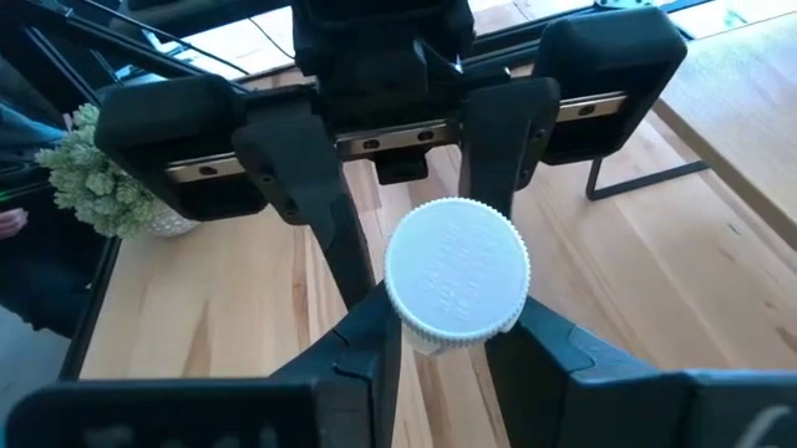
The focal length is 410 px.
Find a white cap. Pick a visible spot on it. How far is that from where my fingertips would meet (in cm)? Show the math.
Where the fingertips would meet: pixel (447, 294), depth ~ 10.9 cm
White cap: pixel (457, 269), depth ~ 7.2 cm
Ahead = object depth - fingertip depth = 7.2 - 10.9 = -3.7 cm
Right of the fingertips ~ -0.2 cm
Down from the fingertips ~ -1.1 cm
Distance = sqrt(ahead**2 + right**2 + down**2) = sqrt((-3.7)**2 + (-0.2)**2 + (-1.1)**2) = 3.9 cm
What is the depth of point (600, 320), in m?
0.32
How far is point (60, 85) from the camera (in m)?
0.45
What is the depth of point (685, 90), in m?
0.26
